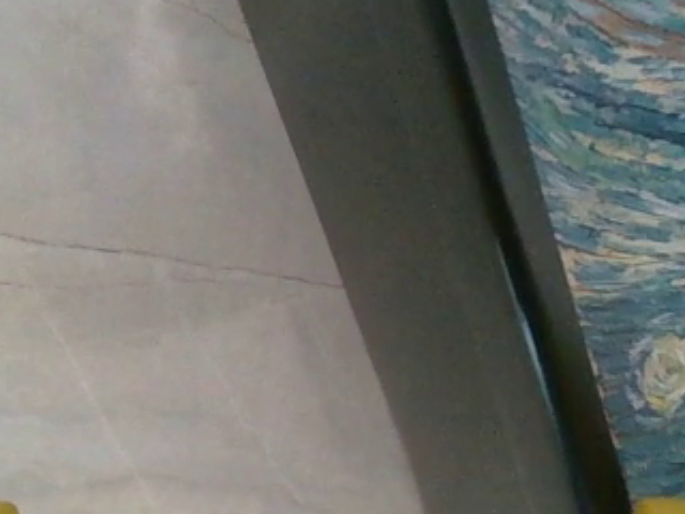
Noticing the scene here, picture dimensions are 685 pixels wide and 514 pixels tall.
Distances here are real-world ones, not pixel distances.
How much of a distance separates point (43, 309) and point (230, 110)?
5.0cm

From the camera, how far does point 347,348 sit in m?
0.17

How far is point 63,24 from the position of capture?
0.14m

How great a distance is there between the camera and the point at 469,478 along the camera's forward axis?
5.24 inches

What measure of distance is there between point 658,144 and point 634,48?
11 mm

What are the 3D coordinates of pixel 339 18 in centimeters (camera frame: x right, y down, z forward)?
(0.0, -2.9, 10.0)

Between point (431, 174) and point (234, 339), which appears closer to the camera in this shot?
point (431, 174)

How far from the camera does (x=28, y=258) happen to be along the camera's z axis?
148 mm

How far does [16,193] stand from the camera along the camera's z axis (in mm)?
145

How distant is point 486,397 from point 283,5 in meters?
0.06

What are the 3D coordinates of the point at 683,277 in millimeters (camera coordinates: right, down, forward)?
(39, 2, 96)

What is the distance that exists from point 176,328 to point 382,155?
70 mm

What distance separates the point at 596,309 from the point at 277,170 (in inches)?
3.24

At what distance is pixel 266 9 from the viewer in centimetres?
13.3

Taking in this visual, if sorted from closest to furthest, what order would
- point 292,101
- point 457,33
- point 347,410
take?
point 457,33, point 292,101, point 347,410

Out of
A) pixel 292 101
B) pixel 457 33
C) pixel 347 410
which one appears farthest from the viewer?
pixel 347 410

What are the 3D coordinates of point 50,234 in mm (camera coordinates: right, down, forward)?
(-52, -4, 148)

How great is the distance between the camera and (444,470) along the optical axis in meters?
0.15

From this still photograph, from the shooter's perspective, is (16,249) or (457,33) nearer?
(457,33)

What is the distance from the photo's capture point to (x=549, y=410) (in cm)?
8.8

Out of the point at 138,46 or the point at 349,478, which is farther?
the point at 349,478

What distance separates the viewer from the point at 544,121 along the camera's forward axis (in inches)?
3.44
